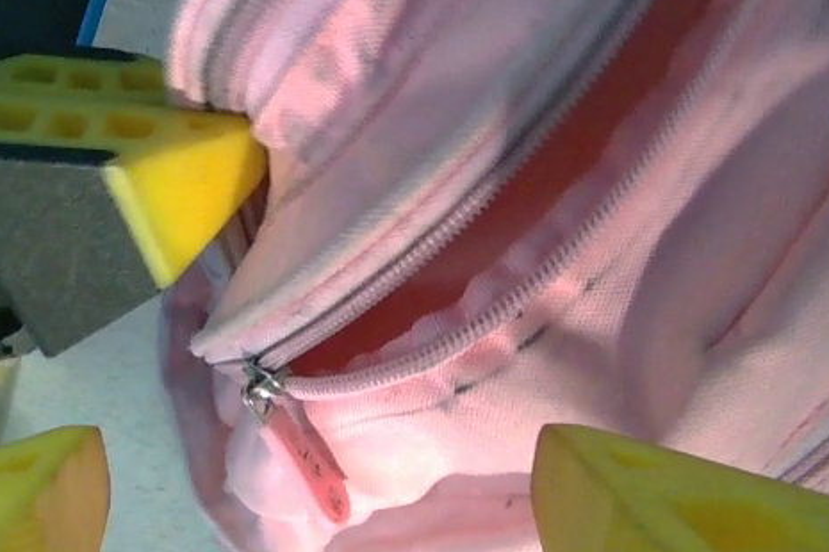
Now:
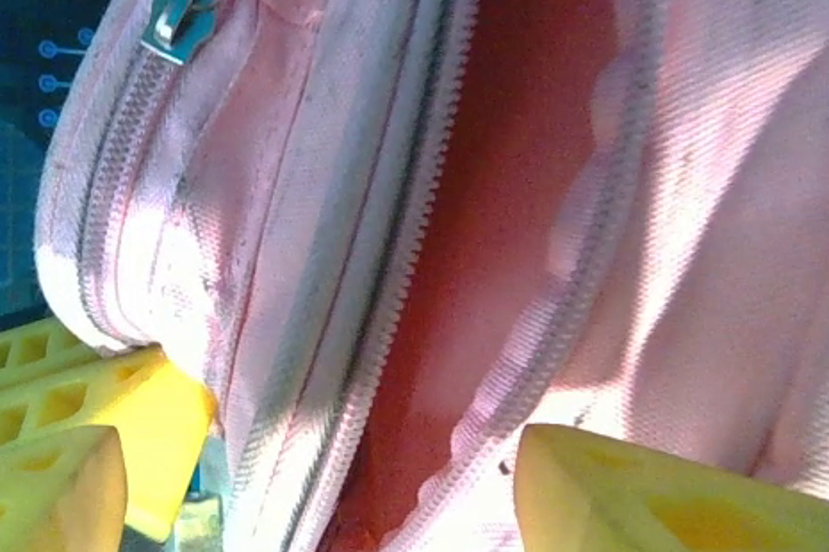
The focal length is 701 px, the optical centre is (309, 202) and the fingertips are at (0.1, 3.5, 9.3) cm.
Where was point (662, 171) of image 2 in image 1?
[716, 99]
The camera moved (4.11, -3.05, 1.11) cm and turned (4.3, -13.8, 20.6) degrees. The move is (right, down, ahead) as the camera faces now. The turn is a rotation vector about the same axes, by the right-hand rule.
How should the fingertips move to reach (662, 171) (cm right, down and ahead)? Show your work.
In image 1: (716, 99)
Lens distortion: small
Corrected for the turn = (716, 99) rotated by (-4.3, 13.8, -20.6) degrees = (900, -55)
Shift in x = 900 - 662 = 238 px
Pixels from centre = 900 - 309 = 591 px
Depth = (focal length · move right - pixels from centre · move ahead) / shift = (701 · 4.11 - 591 · 1.11) / 238 = (2881.11 - 656.01) / 238 = 2225.1 / 238 = 9.3 cm
Right of the camera = (x - centre x) · depth / focal length = (662 - 309) · 9.3 / 701 = 4.7 cm
Down from the camera = (y - centre y) · depth / focal length = (171 - 202) · 9.3 / 701 = -0.4 cm
From the fingertips = (right, down, depth) - fingertips = (4.7, -0.4, 9.3) - (0.1, 3.5, 9.3) = (4.6, -3.9, 0.0) cm
Between the fingers? no
